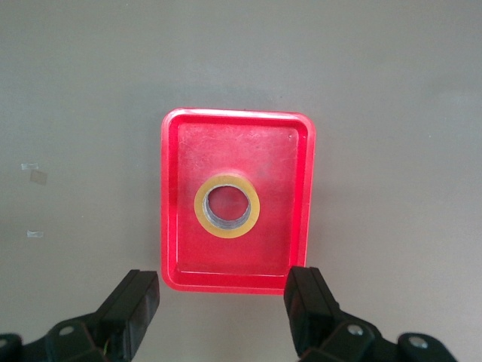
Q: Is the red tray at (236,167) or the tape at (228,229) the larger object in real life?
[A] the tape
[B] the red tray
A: B
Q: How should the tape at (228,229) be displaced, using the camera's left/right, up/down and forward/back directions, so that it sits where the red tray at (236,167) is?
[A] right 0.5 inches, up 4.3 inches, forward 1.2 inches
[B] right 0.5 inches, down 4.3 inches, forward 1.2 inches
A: A
